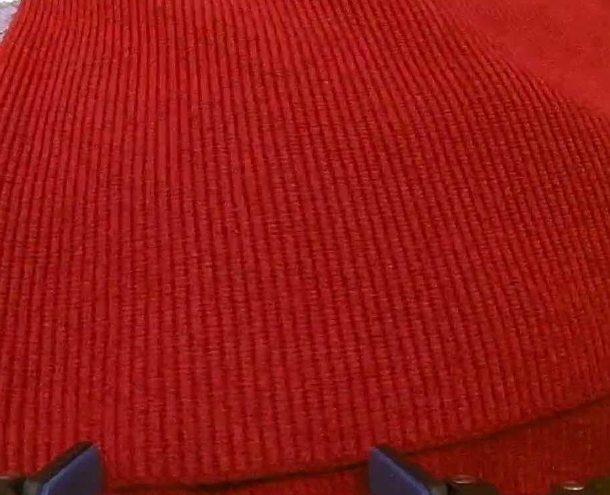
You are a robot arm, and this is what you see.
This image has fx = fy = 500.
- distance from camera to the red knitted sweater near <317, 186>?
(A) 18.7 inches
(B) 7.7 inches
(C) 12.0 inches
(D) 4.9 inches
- B
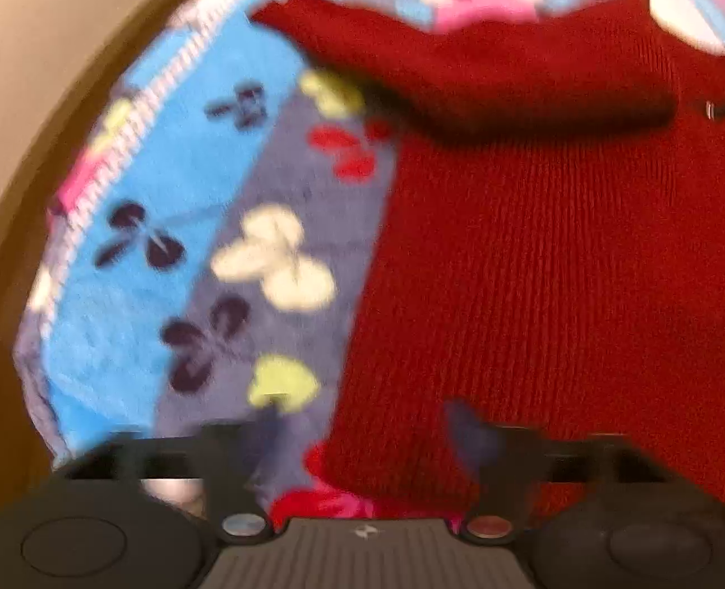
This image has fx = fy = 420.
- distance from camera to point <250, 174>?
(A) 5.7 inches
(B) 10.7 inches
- B
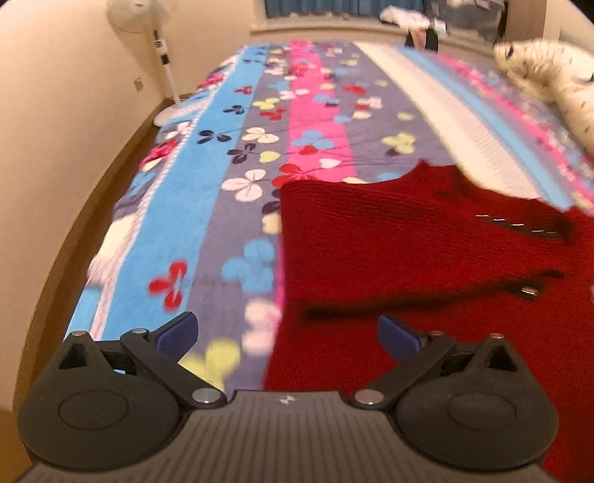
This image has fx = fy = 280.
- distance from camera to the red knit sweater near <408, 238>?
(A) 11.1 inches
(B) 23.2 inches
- A
